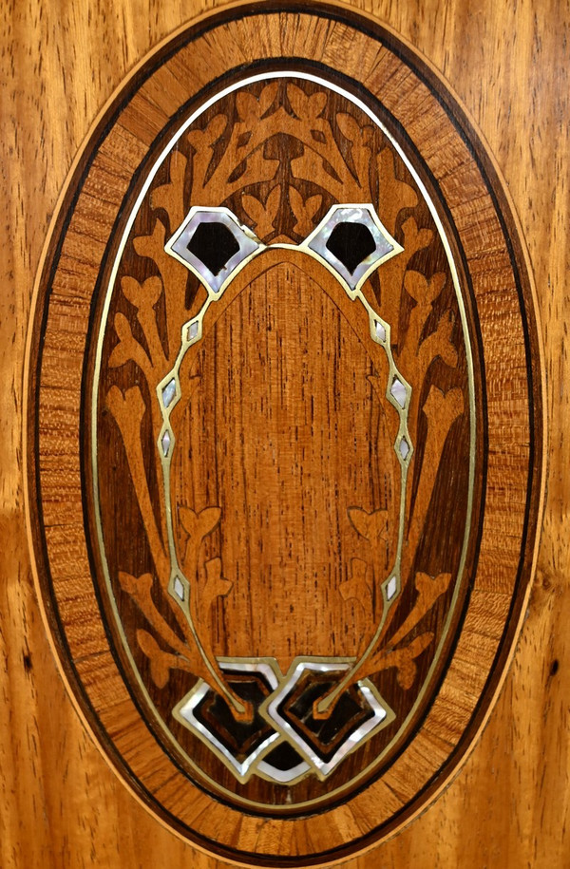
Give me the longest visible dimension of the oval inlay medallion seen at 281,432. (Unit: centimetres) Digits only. 24.6
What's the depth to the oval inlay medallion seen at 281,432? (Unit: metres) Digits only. 0.315
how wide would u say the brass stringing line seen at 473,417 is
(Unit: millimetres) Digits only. 108
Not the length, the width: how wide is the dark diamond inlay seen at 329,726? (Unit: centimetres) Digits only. 2.3
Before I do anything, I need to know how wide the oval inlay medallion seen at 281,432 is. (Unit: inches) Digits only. 5.9
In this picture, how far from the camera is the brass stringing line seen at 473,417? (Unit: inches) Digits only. 12.3
